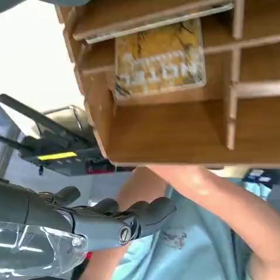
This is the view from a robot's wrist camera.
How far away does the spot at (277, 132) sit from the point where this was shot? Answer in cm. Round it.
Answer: Close to 21 cm.
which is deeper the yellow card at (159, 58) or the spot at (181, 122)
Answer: It would be the spot at (181, 122).
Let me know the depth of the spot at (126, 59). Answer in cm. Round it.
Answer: I'd estimate 17 cm.
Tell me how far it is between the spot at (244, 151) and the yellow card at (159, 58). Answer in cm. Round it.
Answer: It comes to 10 cm.
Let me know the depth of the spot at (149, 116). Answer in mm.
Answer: Its depth is about 240 mm.
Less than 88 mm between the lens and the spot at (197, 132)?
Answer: no
